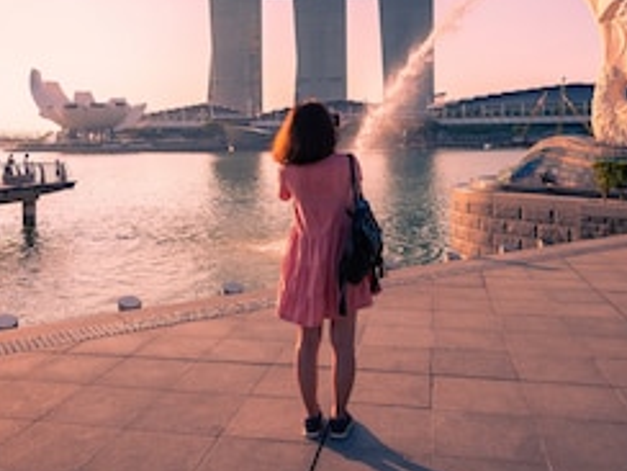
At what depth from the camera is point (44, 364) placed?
5.72 metres

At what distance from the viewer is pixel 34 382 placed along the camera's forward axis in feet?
17.4

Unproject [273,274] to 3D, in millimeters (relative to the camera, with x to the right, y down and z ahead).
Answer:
(-1257, 1085, 20637)

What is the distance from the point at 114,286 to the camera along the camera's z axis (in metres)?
20.6

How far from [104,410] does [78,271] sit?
1980 centimetres

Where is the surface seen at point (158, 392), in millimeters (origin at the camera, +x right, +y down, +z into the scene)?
(-1171, 1143, 5069)

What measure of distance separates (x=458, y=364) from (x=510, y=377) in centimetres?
45

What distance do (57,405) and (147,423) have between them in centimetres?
79

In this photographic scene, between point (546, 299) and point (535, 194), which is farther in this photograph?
point (535, 194)

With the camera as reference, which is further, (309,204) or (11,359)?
(11,359)

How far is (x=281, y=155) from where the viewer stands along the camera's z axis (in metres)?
3.95

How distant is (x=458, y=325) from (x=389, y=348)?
1.08m

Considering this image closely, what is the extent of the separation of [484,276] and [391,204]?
29303 mm

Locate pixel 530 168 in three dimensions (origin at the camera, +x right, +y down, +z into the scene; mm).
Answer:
(8354, -2698, 25265)

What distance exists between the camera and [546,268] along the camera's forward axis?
9.95 metres

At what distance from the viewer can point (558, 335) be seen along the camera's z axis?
655cm

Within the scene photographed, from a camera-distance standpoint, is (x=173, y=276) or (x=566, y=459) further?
(x=173, y=276)

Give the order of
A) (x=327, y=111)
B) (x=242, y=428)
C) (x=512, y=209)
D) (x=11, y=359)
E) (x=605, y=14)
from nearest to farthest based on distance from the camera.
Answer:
(x=327, y=111), (x=242, y=428), (x=11, y=359), (x=512, y=209), (x=605, y=14)

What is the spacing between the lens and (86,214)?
38.1 meters

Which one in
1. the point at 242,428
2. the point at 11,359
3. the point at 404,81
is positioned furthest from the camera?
the point at 404,81

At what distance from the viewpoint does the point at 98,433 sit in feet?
14.4

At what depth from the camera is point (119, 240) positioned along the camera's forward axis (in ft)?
96.0

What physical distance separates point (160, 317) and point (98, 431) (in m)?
2.53
